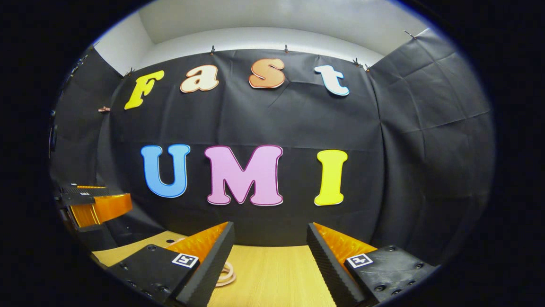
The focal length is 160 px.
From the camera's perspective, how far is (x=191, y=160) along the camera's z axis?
25.44 inches

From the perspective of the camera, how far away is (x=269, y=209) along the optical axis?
657 mm

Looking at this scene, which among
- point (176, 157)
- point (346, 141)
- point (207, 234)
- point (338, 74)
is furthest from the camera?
point (338, 74)

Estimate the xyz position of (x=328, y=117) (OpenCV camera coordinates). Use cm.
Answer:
(29.4, -21.8, 74.8)

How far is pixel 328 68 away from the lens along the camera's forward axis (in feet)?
2.772

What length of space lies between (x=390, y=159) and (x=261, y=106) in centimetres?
79.8

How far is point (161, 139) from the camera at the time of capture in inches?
25.54

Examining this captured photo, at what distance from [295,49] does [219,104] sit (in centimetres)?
86.9

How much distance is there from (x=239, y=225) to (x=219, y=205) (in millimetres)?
154

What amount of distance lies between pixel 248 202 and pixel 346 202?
0.491m

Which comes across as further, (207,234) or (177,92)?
(177,92)

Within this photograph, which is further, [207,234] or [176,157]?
[176,157]

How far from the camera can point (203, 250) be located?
0.077 meters

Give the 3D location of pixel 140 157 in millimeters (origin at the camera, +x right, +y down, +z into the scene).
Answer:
(-742, 17, 614)

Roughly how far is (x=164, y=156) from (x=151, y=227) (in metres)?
0.591

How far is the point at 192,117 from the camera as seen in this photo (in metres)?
0.683

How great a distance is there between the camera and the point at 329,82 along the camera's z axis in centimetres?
80.1

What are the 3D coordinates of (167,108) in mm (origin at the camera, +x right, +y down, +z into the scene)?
(-591, -296, 678)

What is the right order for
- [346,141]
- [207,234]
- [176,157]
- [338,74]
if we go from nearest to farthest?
1. [207,234]
2. [176,157]
3. [346,141]
4. [338,74]

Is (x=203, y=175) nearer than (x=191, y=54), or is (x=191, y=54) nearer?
(x=203, y=175)

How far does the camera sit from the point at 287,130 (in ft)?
2.319

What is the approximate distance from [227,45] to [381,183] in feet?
5.009

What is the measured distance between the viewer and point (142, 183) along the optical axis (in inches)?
24.38
